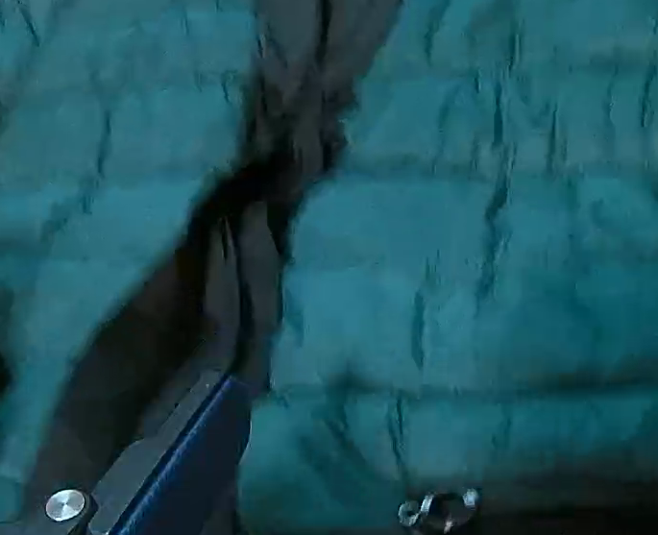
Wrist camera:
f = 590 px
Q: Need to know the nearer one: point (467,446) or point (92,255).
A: point (467,446)
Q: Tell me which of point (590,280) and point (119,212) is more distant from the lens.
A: point (119,212)
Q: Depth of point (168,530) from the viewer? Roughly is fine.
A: about 9 cm
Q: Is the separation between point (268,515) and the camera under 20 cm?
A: yes
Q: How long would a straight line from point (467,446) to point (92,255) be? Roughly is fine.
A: about 17 cm
